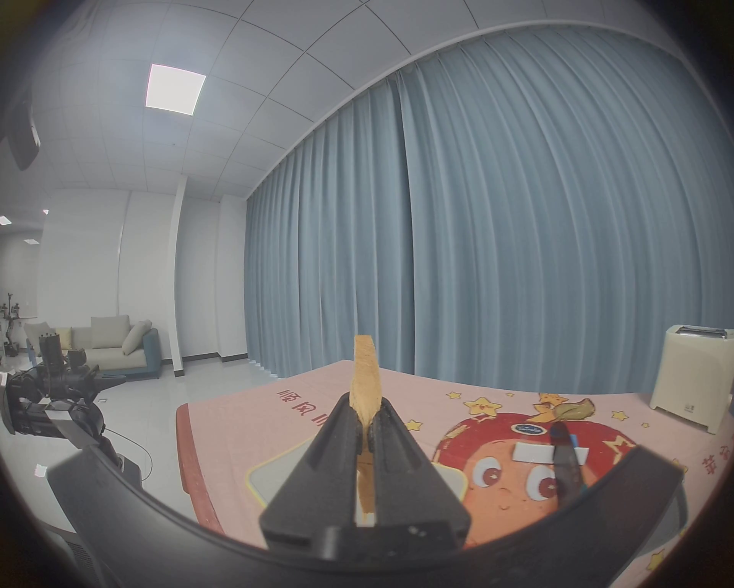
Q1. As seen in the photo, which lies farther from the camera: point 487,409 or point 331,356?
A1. Point 331,356.

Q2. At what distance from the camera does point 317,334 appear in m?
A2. 1.69 m.

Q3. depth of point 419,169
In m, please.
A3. 1.04 m.

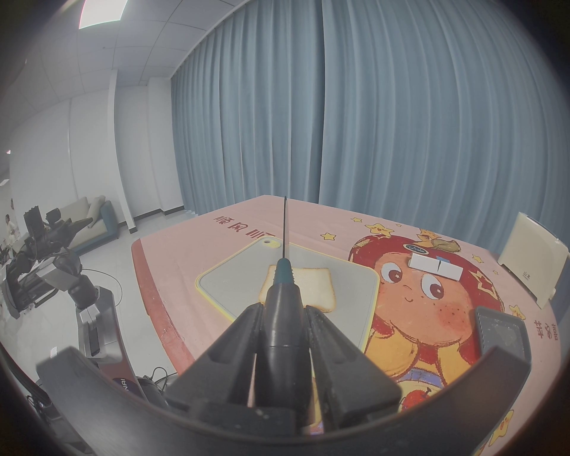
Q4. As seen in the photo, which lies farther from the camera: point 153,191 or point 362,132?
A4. Point 153,191.

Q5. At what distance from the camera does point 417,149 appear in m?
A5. 0.63 m.

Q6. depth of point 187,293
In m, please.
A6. 0.20 m.

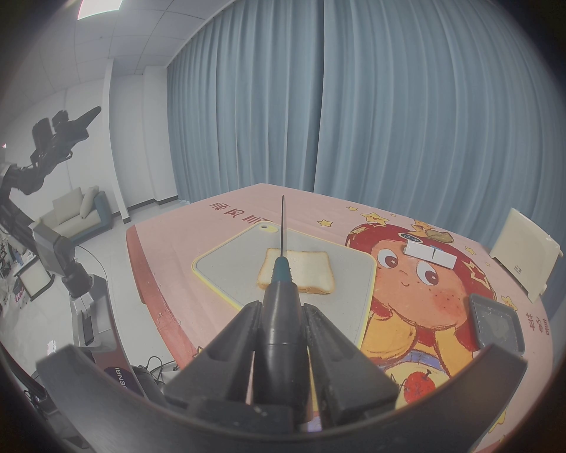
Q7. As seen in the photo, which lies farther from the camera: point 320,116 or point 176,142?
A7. Point 176,142.

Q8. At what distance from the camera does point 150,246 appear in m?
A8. 0.25 m.

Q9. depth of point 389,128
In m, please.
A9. 0.66 m.

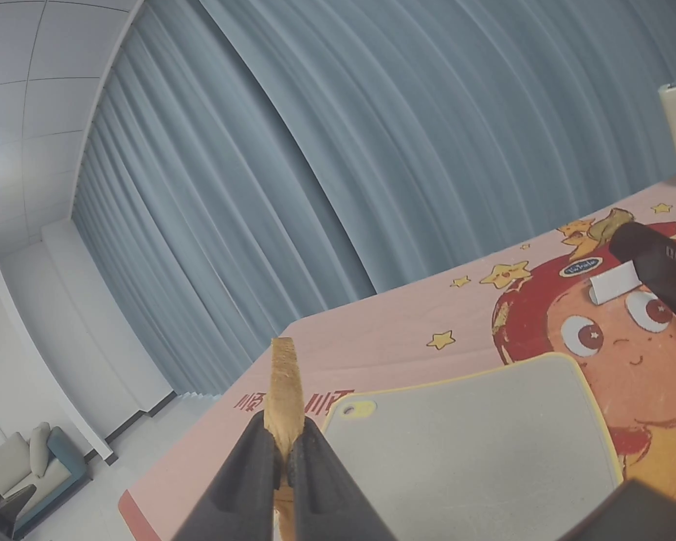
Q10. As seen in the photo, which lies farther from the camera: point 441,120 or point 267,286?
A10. Point 267,286.

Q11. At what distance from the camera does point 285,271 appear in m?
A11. 1.27 m.

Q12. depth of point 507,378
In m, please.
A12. 0.21 m.

